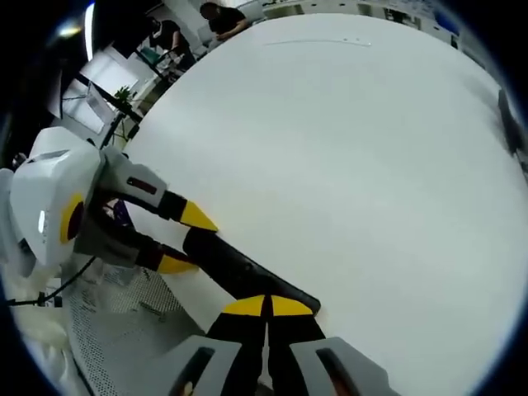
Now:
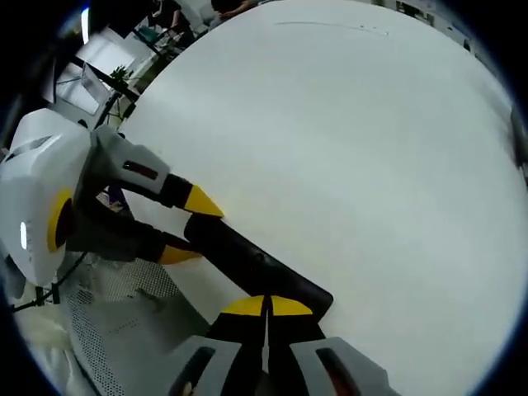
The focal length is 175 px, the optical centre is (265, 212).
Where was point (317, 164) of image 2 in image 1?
[302, 177]
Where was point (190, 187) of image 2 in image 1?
[184, 202]
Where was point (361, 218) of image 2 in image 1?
[347, 225]
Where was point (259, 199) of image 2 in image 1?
[250, 213]
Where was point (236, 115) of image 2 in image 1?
[229, 137]
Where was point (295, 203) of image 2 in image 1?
[283, 215]
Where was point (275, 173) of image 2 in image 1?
[264, 188]
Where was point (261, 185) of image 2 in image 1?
[251, 200]
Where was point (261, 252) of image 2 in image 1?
[251, 262]
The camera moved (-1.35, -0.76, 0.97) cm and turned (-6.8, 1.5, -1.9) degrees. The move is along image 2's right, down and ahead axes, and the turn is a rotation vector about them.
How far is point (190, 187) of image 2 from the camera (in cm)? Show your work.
In image 1: (184, 202)
Lens distortion: too large to triangulate
Depth by eye ≈ 12.5 cm
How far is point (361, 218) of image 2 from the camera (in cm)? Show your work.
In image 1: (347, 225)
Lens distortion: too large to triangulate
Depth by eye ≈ 12.4 cm
